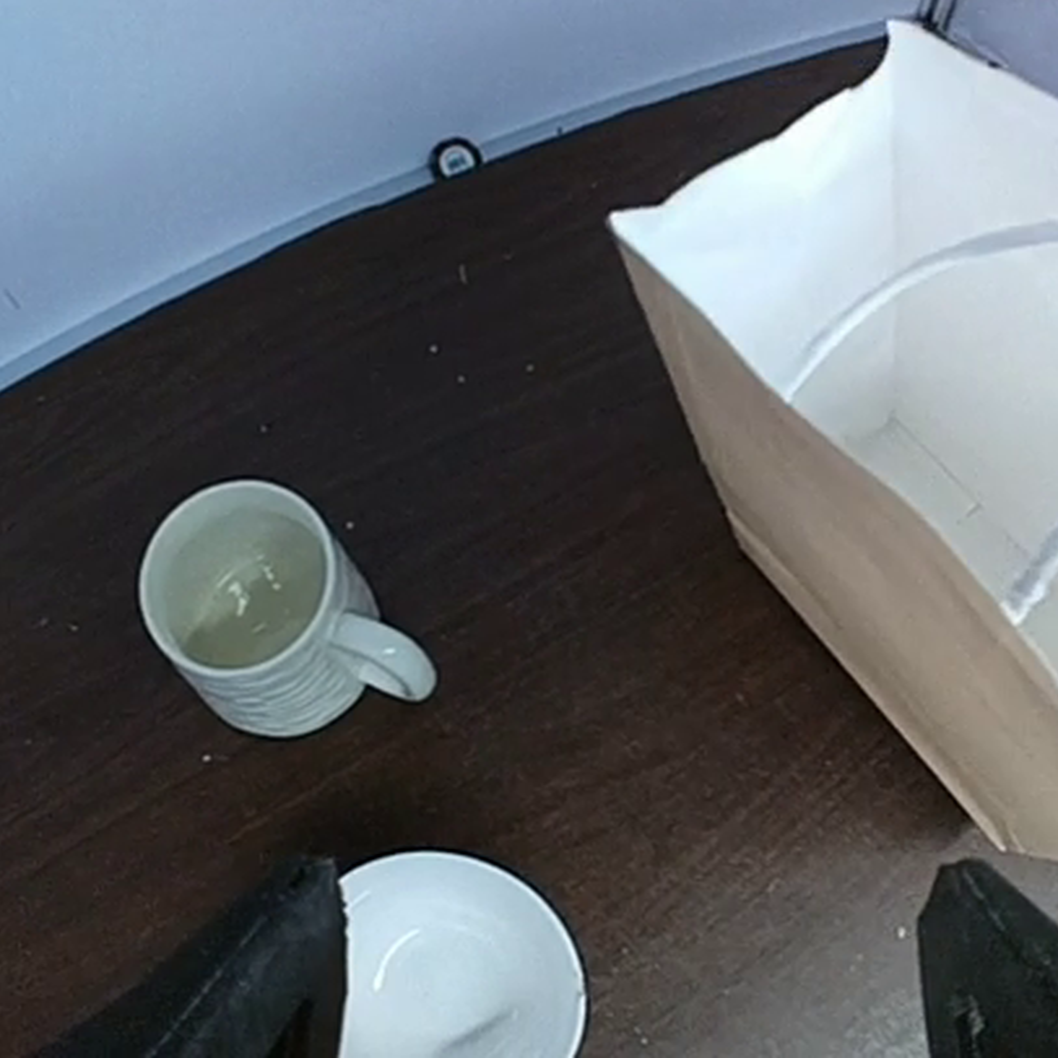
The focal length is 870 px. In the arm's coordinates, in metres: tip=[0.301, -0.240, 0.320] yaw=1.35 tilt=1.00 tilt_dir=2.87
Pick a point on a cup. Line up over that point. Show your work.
Cup: pixel (258, 609)
Spot straight below the gripper: (576, 945)
Offset right in the image: about -0.162 m
Offset up in the image: about 0.147 m
Image right, in the arm's axes = (cos(yaw), sin(yaw)) = (cos(1.35), sin(1.35)) = (0.219, 0.976)
Image up, in the arm's axes = (-sin(yaw), cos(yaw)) = (-0.976, 0.219)
Move = offset right * image right + offset up * image up = -0.162 * (0.219, 0.976) + 0.147 * (-0.976, 0.219) = (-0.179, -0.126) m
Target = tip + move = (0.301, -0.240) + (-0.179, -0.126) = (0.122, -0.366) m
Length of the move = sqrt((-0.179)^2 + (-0.126)^2) = 0.219 m
Lined up already (within 0.02 m)? 0.219 >= 0.02, so no
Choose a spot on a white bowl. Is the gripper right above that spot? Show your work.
White bowl: pixel (461, 955)
Spot straight below the gripper: (576, 945)
Offset right in the image: about -0.049 m
Offset up in the image: about -0.007 m
Image right, in the arm's axes = (cos(yaw), sin(yaw)) = (cos(1.35), sin(1.35)) = (0.219, 0.976)
Image up, in the arm's axes = (-sin(yaw), cos(yaw)) = (-0.976, 0.219)
Move = offset right * image right + offset up * image up = -0.049 * (0.219, 0.976) + (-0.007) * (-0.976, 0.219) = (-0.004, -0.049) m
Target = tip + move = (0.301, -0.240) + (-0.004, -0.049) = (0.297, -0.289) m
Length of the move = sqrt((-0.004)^2 + (-0.049)^2) = 0.049 m
Lined up (within 0.02 m)? 0.049 >= 0.02, so no
